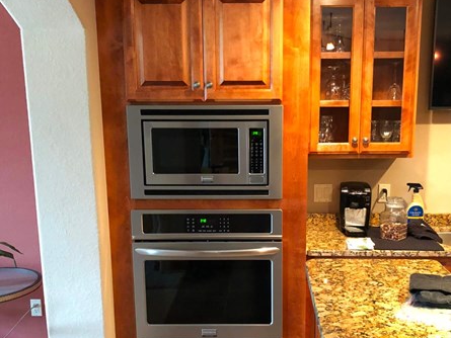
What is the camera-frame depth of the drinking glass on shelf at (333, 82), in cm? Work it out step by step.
Edge pixels: (334, 65), (332, 100)
Real span across the line of sight ≈ 18.4 cm
Apparent span = √((334 - 332)² + (100 - 65)²) = 35 px
Focal length ≈ 510 px
Distance from the camera = focal length · real span / apparent span = 510 · 18.4 / 35 = 268.1 cm
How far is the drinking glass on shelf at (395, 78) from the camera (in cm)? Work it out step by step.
Edge pixels: (394, 61), (394, 101)
Real span across the line of sight ≈ 21.1 cm
Apparent span = 101 - 61 = 40 px
Distance from the camera = focal length · real span / apparent span = 510 · 21.1 / 40 = 269.0 cm
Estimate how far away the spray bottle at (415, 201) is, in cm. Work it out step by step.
Edge pixels: (415, 182), (415, 220)
Real span across the line of sight ≈ 23.0 cm
Apparent span = 220 - 182 = 38 px
Distance from the camera = focal length · real span / apparent span = 510 · 23.0 / 38 = 308.7 cm
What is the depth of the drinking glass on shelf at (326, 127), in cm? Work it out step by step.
Edge pixels: (325, 114), (325, 143)
Real span across the line of sight ≈ 15.9 cm
Apparent span = 143 - 114 = 29 px
Distance from the camera = focal length · real span / apparent span = 510 · 15.9 / 29 = 279.6 cm
